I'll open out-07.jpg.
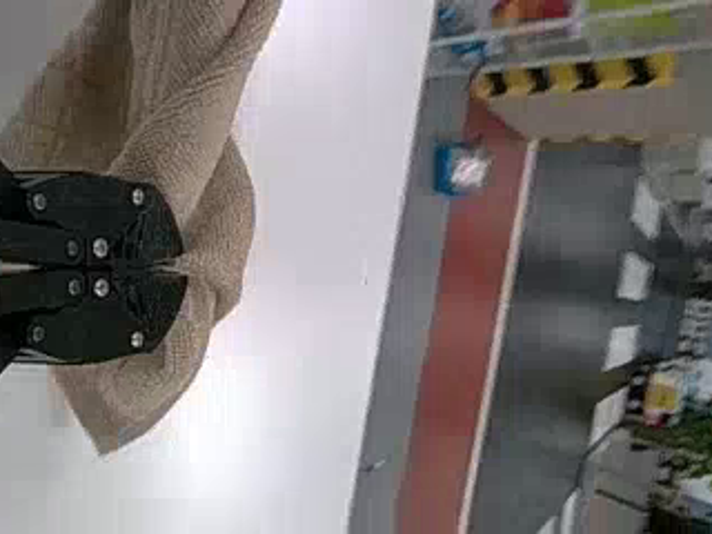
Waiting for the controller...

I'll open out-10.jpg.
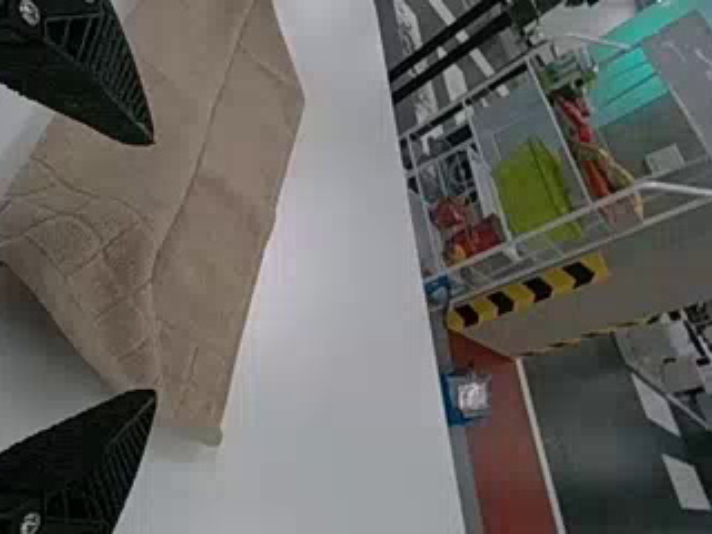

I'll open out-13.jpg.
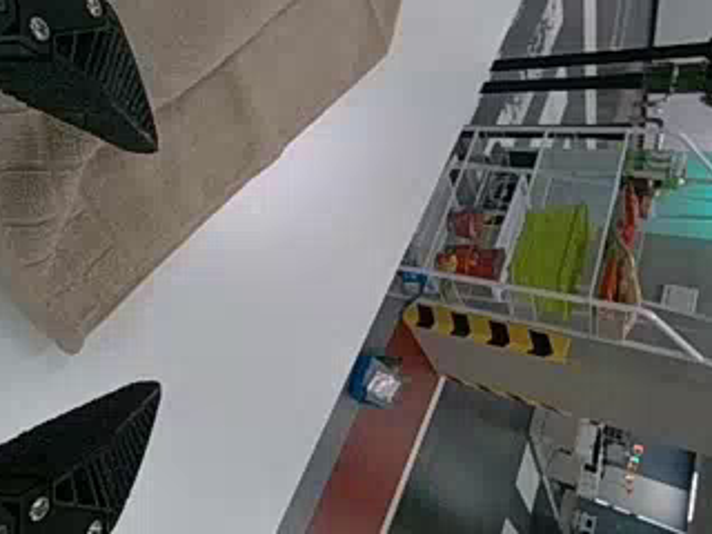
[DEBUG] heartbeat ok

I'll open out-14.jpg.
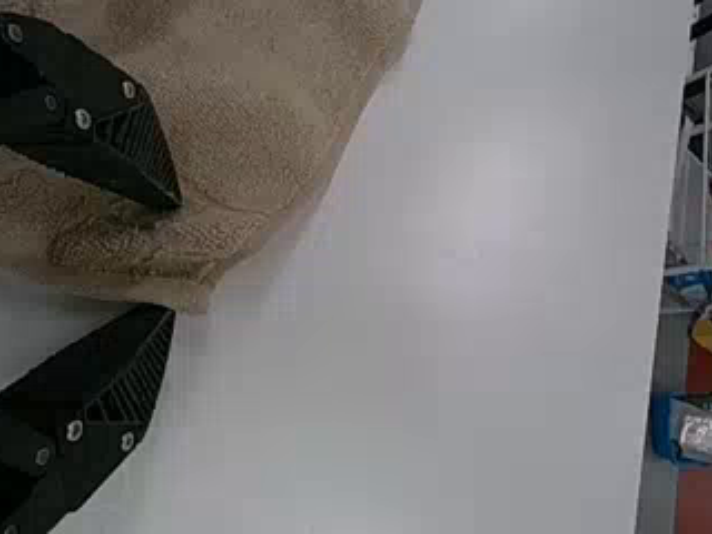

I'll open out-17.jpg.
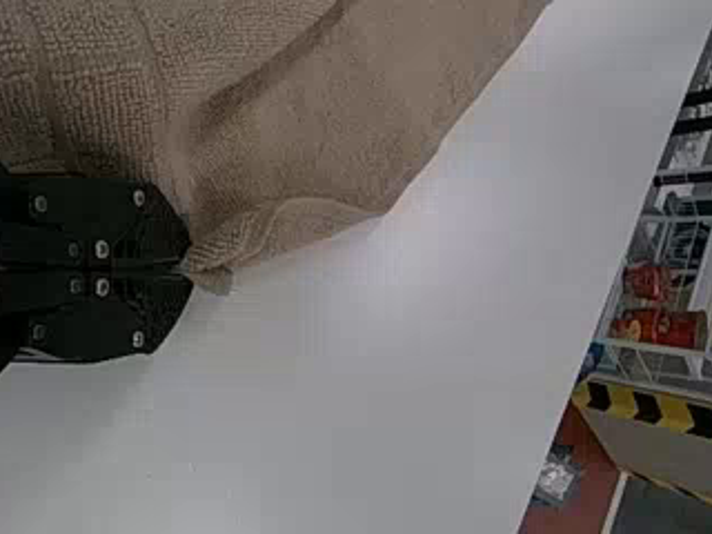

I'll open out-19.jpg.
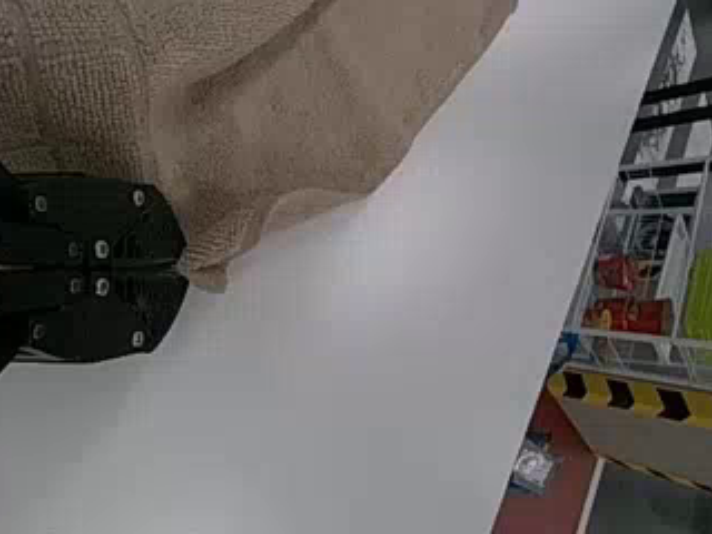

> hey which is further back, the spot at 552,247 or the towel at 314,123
the spot at 552,247
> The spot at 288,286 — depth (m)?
around 0.28 m
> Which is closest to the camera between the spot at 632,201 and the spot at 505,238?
the spot at 505,238
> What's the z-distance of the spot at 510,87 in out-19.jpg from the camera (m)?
around 0.43 m
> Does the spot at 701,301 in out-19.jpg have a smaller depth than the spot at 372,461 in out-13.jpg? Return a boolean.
true
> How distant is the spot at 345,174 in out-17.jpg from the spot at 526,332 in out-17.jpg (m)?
around 0.21 m
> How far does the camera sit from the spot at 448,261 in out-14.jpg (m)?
around 0.28 m
